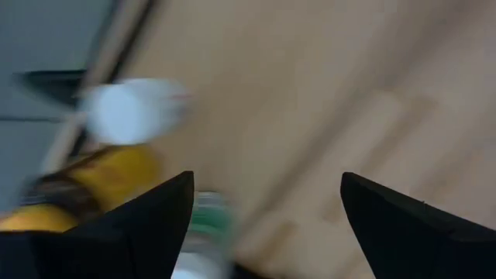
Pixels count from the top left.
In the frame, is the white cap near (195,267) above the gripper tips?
no

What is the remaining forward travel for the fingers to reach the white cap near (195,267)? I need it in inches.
2.1 inches

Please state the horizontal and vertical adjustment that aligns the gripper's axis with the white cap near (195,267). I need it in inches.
2.1 inches to the left, 4.1 inches down

